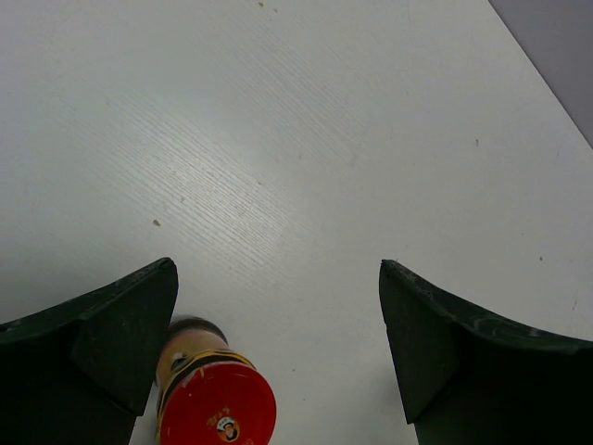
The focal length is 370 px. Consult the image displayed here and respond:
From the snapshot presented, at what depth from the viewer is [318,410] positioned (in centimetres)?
37.6

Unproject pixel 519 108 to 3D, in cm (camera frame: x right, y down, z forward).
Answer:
(32.2, -16.4, 50.4)

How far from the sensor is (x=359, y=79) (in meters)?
0.397

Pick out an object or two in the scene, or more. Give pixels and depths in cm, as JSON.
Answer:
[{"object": "stout jar", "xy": [218, 408], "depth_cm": 19.9}]

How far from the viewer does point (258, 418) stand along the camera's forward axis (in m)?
0.209

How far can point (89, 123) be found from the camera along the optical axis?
29.2cm

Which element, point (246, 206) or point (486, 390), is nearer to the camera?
point (486, 390)

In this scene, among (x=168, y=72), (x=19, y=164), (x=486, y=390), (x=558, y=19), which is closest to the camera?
(x=486, y=390)

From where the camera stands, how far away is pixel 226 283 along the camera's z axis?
337 mm

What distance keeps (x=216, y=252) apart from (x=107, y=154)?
0.402ft

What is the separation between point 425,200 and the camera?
43.4 centimetres

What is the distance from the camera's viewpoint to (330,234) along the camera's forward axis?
0.382 metres

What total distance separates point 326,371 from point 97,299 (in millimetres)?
326

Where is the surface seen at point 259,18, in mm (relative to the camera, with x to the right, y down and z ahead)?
(-29, -202, 350)

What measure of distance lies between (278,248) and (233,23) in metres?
0.218

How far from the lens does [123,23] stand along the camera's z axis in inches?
11.87

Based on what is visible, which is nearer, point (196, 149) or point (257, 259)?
point (196, 149)

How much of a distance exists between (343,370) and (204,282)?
0.590ft
